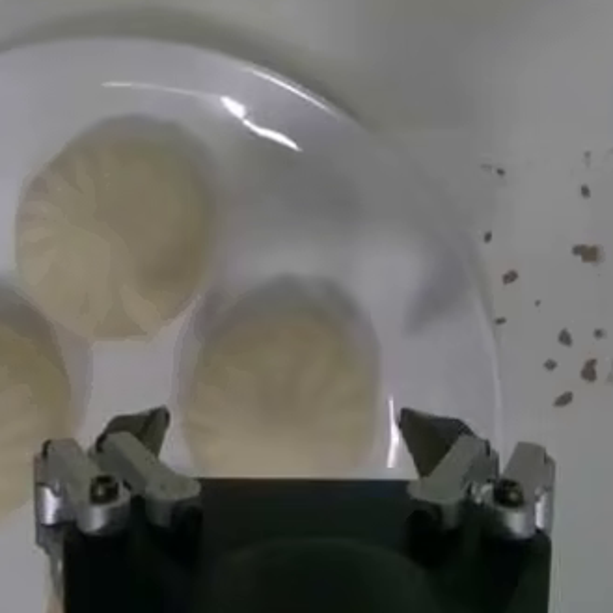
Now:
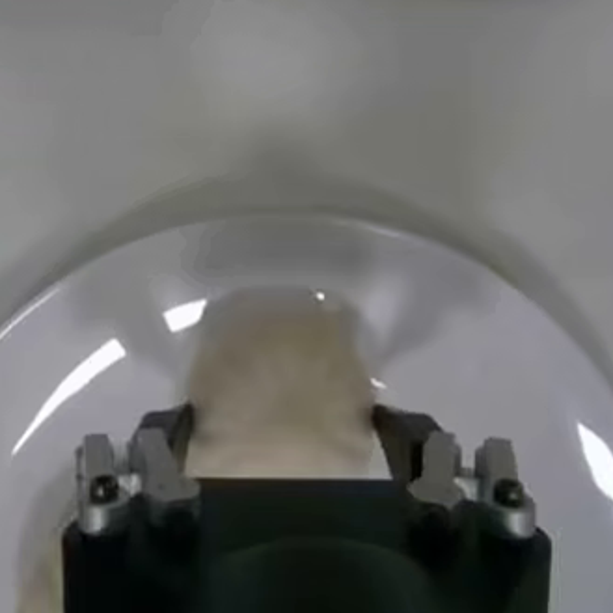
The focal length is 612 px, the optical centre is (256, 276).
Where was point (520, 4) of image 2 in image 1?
out of view
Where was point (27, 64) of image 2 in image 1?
out of view
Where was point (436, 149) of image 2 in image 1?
out of view
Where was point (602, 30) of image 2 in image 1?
out of view
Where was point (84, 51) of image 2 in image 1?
out of view
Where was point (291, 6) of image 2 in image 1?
out of view
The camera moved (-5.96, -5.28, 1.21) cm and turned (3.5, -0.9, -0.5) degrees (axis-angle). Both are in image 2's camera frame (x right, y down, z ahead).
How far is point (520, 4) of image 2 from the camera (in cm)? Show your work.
Match in image 1: out of view, so can't triangulate
Estimated depth ≈ 27.3 cm
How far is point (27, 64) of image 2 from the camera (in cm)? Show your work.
Match in image 1: out of view, so can't triangulate
Estimated depth ≈ 25.8 cm
